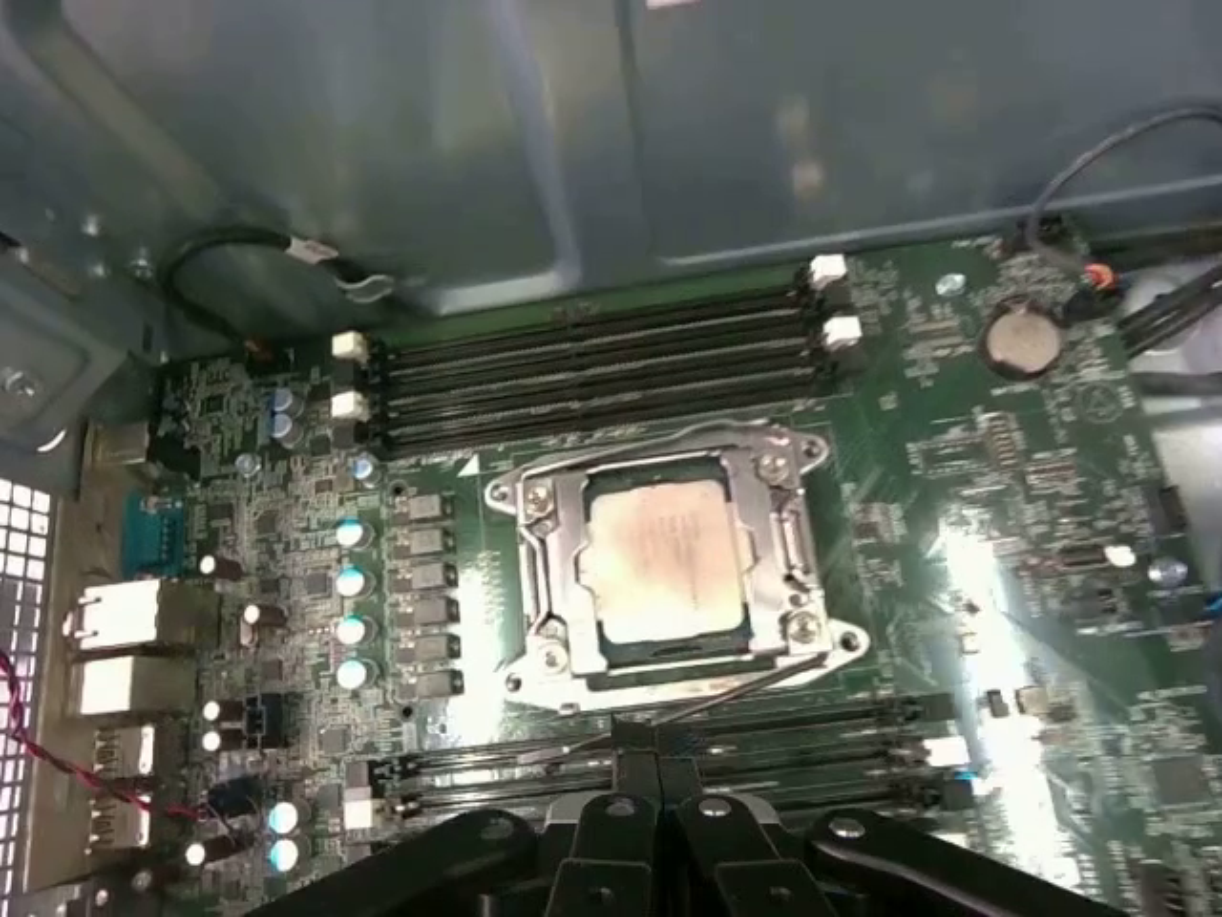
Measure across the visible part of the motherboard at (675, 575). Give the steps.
True size ≈ 31.0 cm
Endpoints: (125, 575), (1196, 575)
Apparent size = 1196 - 125 = 1071 px
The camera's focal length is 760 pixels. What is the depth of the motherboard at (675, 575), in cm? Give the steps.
Depth = focal length · true size / apparent size = 760 · 31.0 / 1071 = 22.0 cm
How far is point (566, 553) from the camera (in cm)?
22.1
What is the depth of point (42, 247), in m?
0.179
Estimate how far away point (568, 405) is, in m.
0.239
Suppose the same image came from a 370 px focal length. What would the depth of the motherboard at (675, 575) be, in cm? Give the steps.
Depth = focal length · true size / apparent size = 370 · 31.0 / 1071 = 10.7 cm
